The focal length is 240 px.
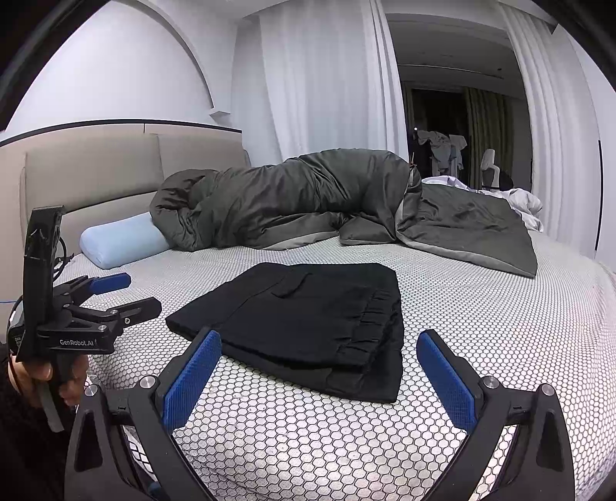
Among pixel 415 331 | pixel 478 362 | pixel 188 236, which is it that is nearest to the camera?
pixel 478 362

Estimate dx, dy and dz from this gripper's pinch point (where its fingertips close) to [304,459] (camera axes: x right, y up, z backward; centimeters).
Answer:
(-1.0, -12.5, -1.4)

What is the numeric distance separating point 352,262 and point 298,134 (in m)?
1.431

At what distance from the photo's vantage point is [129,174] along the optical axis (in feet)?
2.982

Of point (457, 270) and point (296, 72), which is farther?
point (296, 72)

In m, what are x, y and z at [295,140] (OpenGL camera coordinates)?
(-0.157, 0.943, -1.639)

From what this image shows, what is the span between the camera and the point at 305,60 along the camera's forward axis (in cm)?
139.0

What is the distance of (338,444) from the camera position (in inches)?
6.14

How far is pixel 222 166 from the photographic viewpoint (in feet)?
5.160

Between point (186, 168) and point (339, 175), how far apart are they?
41.74 inches

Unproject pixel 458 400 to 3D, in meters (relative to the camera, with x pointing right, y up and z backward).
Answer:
(0.052, -0.050, -0.063)

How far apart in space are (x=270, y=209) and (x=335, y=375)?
0.659 metres

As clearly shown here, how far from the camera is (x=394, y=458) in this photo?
13.3 centimetres

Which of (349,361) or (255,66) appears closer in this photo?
(349,361)

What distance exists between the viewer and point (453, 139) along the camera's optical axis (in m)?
2.583

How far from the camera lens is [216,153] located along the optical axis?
1.515 metres

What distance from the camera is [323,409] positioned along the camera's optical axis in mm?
196

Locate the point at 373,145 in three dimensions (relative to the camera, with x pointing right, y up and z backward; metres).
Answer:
(0.412, 0.828, -1.481)

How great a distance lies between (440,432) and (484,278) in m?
0.429

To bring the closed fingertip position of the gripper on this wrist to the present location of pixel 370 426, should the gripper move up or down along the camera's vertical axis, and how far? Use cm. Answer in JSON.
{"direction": "down", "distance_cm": 11.1}

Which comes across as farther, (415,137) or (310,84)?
(415,137)

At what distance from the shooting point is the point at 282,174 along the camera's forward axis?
809mm

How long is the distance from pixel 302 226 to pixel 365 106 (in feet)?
4.145

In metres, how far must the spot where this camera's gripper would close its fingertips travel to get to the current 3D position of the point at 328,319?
0.165

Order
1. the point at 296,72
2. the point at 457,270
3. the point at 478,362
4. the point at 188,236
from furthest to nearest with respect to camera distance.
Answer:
1. the point at 296,72
2. the point at 188,236
3. the point at 457,270
4. the point at 478,362

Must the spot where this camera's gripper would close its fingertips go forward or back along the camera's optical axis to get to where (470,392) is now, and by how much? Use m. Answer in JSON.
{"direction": "back", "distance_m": 0.070}

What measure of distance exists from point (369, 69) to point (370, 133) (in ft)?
1.802
